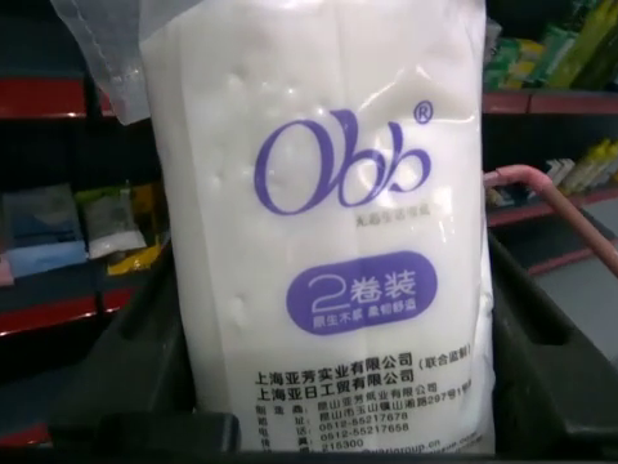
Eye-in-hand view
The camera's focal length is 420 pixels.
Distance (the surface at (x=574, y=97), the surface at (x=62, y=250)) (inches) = 44.4
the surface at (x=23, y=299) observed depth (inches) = 26.8
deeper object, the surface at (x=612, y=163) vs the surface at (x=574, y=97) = surface at (x=612, y=163)
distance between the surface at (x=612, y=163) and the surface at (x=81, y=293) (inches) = 70.0
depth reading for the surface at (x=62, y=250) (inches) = 28.3
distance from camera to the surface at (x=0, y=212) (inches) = 28.8
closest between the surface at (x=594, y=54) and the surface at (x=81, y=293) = surface at (x=81, y=293)
